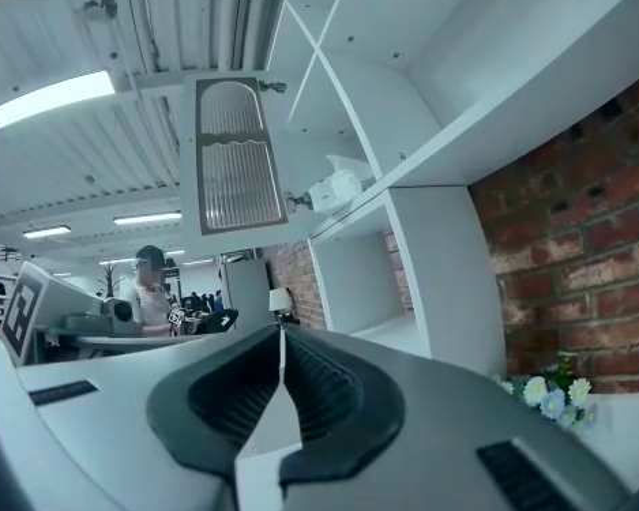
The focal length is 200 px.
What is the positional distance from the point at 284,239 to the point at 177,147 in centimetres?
241.1

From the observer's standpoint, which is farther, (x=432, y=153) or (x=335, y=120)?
(x=335, y=120)

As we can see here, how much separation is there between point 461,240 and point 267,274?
237.5 cm

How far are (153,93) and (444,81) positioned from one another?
1.879 m

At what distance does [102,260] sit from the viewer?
2771 millimetres

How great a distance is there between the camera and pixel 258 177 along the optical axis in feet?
1.616

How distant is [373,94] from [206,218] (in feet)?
1.431

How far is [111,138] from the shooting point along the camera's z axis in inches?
50.52

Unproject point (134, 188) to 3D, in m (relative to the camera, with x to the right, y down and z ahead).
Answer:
(-2.765, -0.943, 2.251)

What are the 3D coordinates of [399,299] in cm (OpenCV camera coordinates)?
(22.4, 12.3, 57.2)

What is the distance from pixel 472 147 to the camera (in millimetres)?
194

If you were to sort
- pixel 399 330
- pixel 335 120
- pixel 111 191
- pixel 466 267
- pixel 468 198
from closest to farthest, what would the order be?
pixel 466 267 → pixel 468 198 → pixel 399 330 → pixel 335 120 → pixel 111 191

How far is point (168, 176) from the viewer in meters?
2.297

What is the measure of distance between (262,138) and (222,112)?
0.515 ft

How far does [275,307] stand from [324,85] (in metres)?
1.691

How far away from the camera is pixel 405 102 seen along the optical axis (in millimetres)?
336

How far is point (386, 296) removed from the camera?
21.84 inches

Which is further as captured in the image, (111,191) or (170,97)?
(111,191)

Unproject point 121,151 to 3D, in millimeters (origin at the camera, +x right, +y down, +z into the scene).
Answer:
(-2238, -1139, 1526)

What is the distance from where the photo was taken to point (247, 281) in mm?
2362

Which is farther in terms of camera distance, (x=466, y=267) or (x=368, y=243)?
(x=368, y=243)

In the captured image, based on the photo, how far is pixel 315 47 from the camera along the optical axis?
295 millimetres

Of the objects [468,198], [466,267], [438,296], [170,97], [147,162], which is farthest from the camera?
[147,162]
